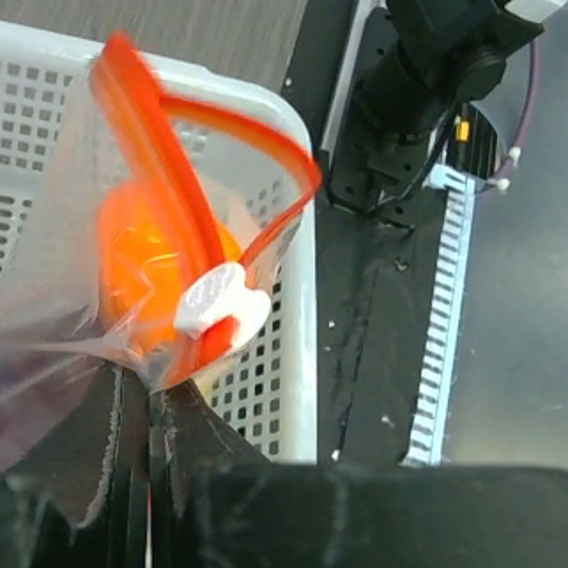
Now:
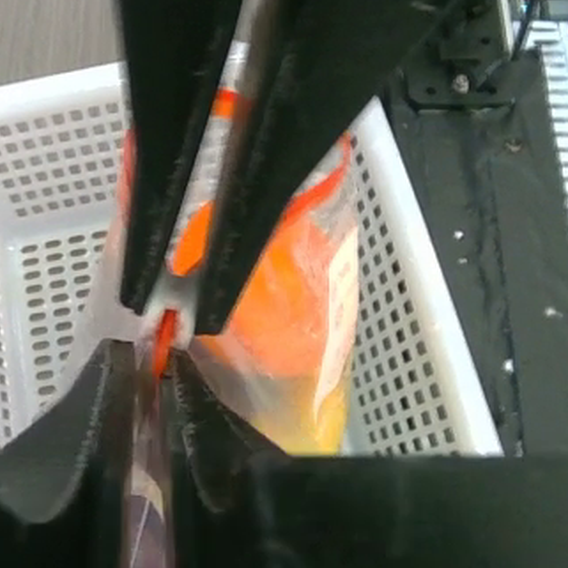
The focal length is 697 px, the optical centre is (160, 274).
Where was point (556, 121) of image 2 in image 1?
[441, 258]
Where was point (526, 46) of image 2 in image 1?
[436, 186]
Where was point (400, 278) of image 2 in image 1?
[277, 336]
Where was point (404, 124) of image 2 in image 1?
[317, 210]
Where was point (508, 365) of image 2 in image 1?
[335, 454]
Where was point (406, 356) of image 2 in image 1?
[257, 409]
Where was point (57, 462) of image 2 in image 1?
on the gripper
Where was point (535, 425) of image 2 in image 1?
hidden
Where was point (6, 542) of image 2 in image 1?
on the gripper
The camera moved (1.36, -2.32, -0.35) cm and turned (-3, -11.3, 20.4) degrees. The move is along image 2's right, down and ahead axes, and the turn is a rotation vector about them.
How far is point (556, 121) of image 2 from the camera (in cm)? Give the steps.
Same point in image 1: (441, 258)
Lens distortion: small
With the camera's turn undone = (441, 258) rotated by (3, 11.3, -20.4) degrees = (583, 84)
Parallax in y = 84 - 121 = -37 px
Pixels from centre = 84 - 274 = -190 px
Depth = (focal length * move down - pixels from centre * move ahead) / parallax = (697 * (-2.32) - (-190) * (-0.35)) / (-37) = (-1617.04 - 66.5) / (-37) = -1683.54 / (-37) = 45.5 cm
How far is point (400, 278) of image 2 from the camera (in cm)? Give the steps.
Same point in image 1: (277, 336)
Lens distortion: small
With the camera's turn undone = (277, 336) rotated by (3, 11.3, -20.4) degrees = (431, 230)
Parallax in y = 230 - 278 = -48 px
Pixels from centre = 230 - 274 = -44 px
Depth = (focal length * move down - pixels from centre * move ahead) / parallax = (697 * (-2.32) - (-44) * (-0.35)) / (-48) = (-1617.04 - 15.4) / (-48) = -1632.44 / (-48) = 34.0 cm
